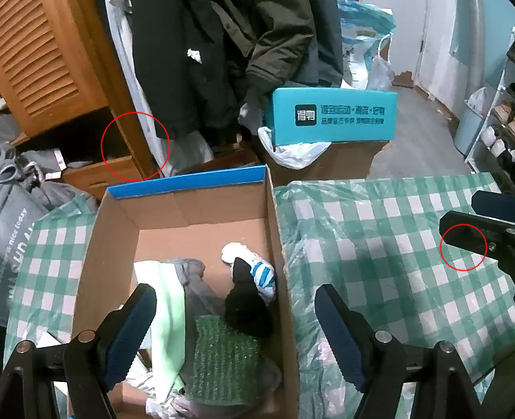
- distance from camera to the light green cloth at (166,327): 9.0 in
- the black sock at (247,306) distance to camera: 9.6 in
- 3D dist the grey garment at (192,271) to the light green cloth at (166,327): 3.1 in
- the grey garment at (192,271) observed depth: 11.3 in
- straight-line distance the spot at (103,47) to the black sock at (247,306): 29.1 in
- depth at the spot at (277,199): 15.2 in
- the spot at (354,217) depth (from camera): 14.8 in
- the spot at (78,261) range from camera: 13.8 in
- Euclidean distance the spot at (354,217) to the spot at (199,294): 10.4 in
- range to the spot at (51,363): 1.8 in
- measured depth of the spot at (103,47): 18.7 in
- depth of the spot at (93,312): 8.7 in
